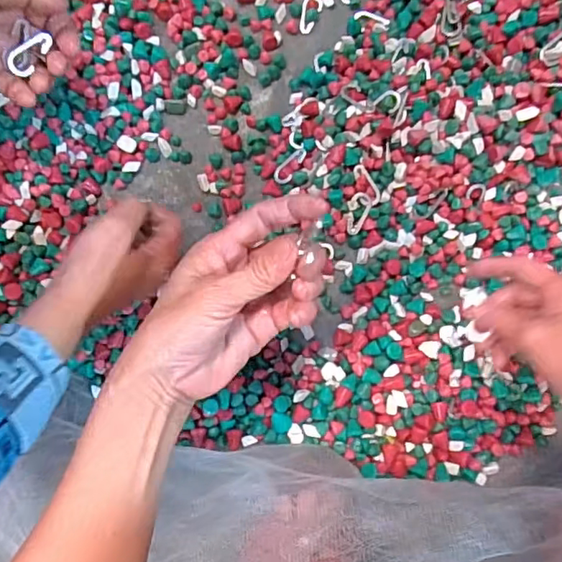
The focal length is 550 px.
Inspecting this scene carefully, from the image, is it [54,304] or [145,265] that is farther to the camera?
[145,265]

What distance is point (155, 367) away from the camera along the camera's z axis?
30.3 cm

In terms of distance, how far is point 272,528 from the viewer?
42.5 cm

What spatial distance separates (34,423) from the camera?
0.313 m

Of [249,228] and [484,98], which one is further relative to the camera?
[484,98]

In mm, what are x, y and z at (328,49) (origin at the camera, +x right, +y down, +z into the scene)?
(44, -214, 509)

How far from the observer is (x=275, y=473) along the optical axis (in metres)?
0.429

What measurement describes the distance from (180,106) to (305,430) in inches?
12.35

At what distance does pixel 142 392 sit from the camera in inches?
12.00

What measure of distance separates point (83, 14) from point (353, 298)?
35.1 centimetres

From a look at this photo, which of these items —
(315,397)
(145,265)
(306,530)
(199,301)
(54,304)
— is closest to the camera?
(199,301)

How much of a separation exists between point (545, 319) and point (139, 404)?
0.848 feet

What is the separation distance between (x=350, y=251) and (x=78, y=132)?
0.271m

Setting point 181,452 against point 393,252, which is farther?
point 393,252

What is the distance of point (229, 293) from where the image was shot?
0.299m

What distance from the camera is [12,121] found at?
0.485 meters

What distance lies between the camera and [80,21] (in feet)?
1.609

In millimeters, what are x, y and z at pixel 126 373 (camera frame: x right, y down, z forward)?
(-86, 51, 307)

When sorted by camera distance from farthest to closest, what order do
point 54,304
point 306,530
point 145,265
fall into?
point 306,530 > point 145,265 > point 54,304

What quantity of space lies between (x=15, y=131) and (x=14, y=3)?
147 mm

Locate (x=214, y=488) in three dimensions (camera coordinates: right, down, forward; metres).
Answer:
(-0.051, 0.160, 0.425)

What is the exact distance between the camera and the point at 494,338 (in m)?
0.407

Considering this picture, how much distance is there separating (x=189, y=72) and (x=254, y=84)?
0.061 metres
